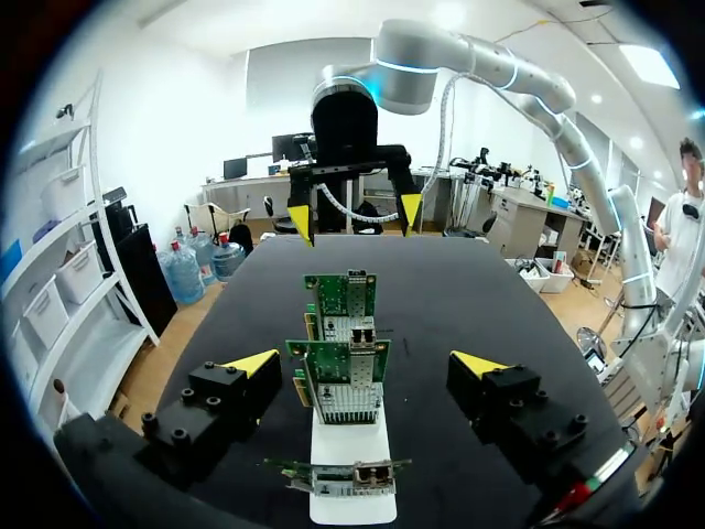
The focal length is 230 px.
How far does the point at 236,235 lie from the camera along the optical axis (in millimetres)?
1857

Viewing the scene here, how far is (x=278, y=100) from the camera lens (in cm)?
217.7

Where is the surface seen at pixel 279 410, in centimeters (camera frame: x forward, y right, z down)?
(22.3, -9.9, 16.6)

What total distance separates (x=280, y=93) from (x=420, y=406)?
320.9 cm

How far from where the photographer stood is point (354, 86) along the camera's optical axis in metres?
0.18

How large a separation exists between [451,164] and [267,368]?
2573 millimetres

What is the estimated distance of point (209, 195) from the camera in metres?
2.26

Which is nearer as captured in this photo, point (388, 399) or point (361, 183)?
point (388, 399)

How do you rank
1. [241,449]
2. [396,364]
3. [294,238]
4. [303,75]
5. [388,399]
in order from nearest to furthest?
[241,449] < [388,399] < [396,364] < [294,238] < [303,75]

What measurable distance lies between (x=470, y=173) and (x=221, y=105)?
3125mm

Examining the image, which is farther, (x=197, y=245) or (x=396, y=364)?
(x=197, y=245)

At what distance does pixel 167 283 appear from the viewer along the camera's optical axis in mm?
1305

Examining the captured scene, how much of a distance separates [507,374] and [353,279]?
0.479 ft

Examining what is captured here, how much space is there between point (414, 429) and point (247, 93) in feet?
11.34

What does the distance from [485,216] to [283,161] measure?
227.1 centimetres

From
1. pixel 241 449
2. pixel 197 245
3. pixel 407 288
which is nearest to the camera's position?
pixel 241 449

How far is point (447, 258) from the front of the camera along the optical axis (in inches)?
21.94

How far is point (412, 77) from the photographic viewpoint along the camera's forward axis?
0.25m

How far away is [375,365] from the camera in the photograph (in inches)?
5.62

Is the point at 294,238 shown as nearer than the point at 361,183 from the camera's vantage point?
Yes

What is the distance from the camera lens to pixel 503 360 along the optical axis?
0.932 ft

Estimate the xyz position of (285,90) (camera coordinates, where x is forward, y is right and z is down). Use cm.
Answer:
(211.5, -95.8, -220.2)

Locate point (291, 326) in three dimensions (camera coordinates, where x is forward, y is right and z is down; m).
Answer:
(0.348, -0.114, 0.091)
